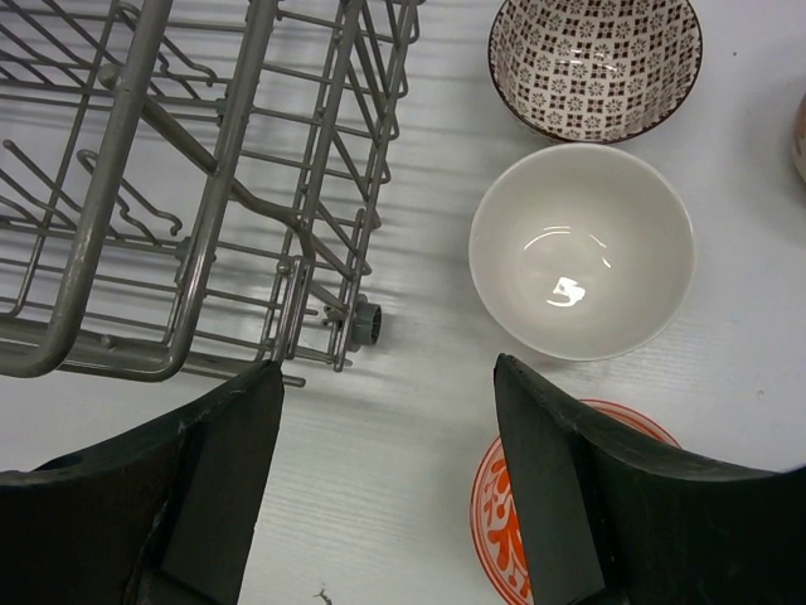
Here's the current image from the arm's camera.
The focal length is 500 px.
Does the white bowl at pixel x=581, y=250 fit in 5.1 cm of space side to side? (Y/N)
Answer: N.
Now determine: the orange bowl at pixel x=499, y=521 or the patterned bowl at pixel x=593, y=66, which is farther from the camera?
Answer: The patterned bowl.
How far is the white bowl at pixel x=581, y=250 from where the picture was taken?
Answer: 30.2 cm.
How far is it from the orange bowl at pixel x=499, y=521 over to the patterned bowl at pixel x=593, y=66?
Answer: 28.9 cm.
